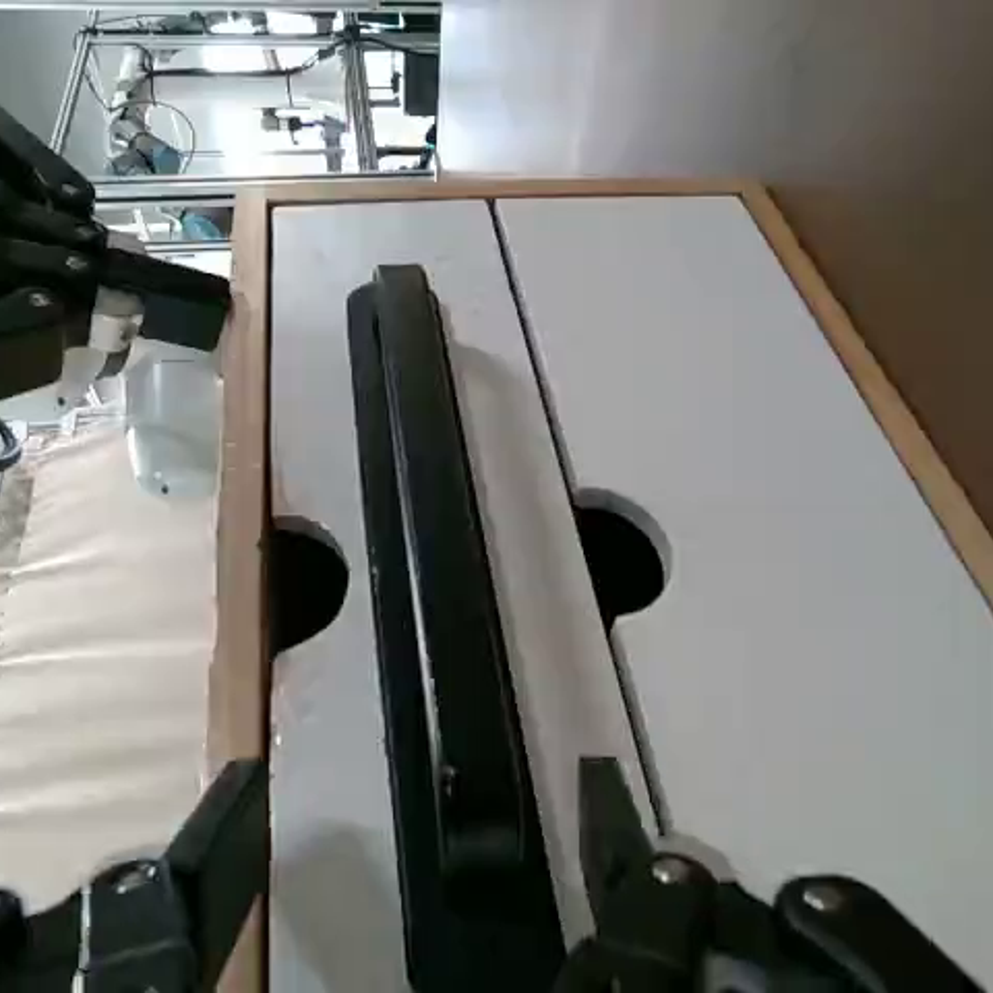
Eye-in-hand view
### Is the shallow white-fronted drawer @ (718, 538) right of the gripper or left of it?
right

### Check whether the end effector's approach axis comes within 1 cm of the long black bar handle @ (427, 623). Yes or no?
No.

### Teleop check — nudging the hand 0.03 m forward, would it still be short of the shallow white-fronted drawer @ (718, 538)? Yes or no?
Yes.

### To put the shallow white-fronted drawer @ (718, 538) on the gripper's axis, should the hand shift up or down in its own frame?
Up.

